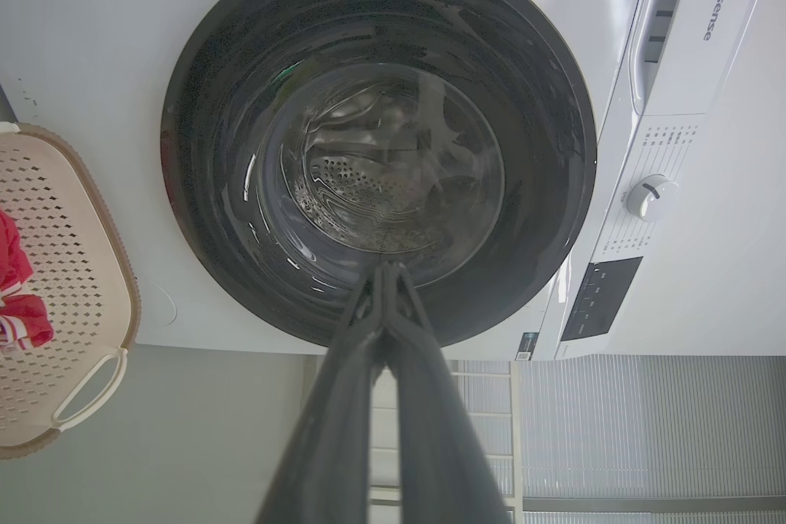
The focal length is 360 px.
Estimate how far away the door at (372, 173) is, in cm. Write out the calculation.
True size ≈ 49.4 cm
Opposite edges: (164, 173), (594, 173)
Size in pixels = 594 − 164 = 430 px
Depth = focal length × true size / size in pixels = 360 × 49.4 / 430 = 41.4 cm
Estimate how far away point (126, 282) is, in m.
0.48
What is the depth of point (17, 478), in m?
0.45
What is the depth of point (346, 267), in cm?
55.2
